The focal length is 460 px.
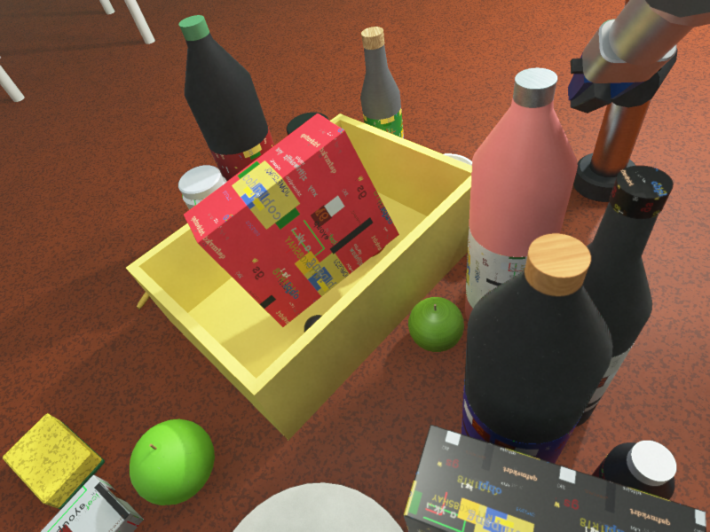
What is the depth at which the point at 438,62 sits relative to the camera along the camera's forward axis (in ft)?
3.292

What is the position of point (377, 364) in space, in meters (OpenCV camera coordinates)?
(0.028, 0.120, 0.560)

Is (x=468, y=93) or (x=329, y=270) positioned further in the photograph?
(x=468, y=93)

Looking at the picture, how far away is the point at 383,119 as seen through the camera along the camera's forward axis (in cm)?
69.2

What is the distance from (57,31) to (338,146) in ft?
5.134

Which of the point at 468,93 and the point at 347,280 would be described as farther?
the point at 468,93

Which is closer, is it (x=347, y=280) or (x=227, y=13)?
(x=347, y=280)

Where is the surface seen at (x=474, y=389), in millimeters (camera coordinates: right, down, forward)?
(84, 87, 324)

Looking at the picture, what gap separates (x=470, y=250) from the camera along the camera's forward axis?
48.3 centimetres

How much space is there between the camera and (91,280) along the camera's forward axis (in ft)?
2.403

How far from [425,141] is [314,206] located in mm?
410

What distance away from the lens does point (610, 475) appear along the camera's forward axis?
378 millimetres

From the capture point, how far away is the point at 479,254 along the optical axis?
464mm

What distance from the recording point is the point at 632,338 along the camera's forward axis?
0.349 meters

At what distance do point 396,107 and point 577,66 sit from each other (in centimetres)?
27.1

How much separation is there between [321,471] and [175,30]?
1.357 meters

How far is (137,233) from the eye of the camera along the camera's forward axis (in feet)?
2.591
